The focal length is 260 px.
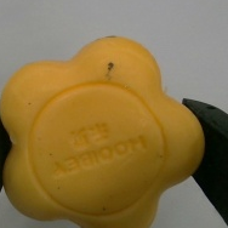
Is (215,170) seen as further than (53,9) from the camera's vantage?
No

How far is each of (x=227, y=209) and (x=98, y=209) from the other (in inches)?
1.41

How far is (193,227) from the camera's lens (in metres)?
0.159

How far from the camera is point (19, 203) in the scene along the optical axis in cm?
7.1

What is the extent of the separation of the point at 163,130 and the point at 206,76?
134 millimetres

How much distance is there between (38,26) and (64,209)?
15.0 cm

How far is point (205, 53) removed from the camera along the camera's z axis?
20.0cm

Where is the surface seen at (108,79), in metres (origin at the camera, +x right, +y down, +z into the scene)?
(-0.002, -0.009, 0.067)

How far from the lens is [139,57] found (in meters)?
0.071

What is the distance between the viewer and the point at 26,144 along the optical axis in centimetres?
6.8

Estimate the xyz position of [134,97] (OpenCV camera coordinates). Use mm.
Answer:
(5, -4, 69)

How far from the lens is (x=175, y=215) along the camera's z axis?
159 mm

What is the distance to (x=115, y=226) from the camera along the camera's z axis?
7.5cm

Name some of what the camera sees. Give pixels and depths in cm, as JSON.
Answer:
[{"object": "soap", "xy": [101, 141], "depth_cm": 6.9}]

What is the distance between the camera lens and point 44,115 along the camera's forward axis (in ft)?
0.214
